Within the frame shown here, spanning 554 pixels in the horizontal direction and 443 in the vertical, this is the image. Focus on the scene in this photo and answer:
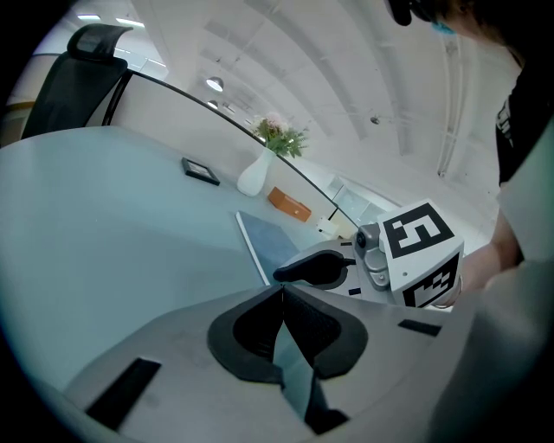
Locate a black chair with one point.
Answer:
(83, 78)

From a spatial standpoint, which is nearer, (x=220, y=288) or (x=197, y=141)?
(x=220, y=288)

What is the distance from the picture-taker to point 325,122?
3755 millimetres

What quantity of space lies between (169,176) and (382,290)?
419 millimetres

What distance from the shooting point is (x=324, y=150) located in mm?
4329

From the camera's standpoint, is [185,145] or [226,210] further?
[185,145]

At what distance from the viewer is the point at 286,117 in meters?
4.396

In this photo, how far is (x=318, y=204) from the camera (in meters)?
1.145

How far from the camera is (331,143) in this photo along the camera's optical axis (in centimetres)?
416.1

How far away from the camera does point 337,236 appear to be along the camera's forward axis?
172.7 cm

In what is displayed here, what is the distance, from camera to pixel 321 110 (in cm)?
333.0

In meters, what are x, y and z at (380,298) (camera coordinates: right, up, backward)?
(0.086, -0.067, -0.087)

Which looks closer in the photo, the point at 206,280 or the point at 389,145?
the point at 206,280

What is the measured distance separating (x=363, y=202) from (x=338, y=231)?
3.346 meters

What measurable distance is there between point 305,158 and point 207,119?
496.4 cm

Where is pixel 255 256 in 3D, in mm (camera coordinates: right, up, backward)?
(-38, -55, -197)

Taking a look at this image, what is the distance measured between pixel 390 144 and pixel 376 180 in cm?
119.6

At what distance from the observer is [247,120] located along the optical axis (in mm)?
5016

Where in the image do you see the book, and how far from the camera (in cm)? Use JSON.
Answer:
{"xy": [280, 243], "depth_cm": 29.1}
